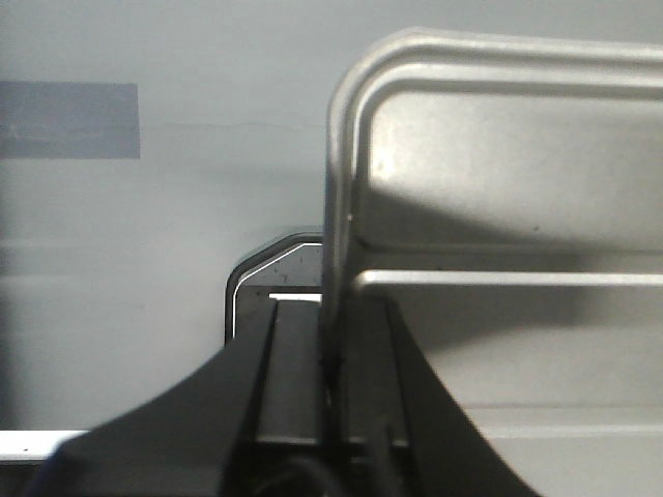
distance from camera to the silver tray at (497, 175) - 5.5 in
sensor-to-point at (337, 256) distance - 5.0 in
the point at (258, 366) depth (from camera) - 3.7 in
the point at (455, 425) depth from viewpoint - 3.1 in
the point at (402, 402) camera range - 3.3 in
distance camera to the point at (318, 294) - 32.5 in
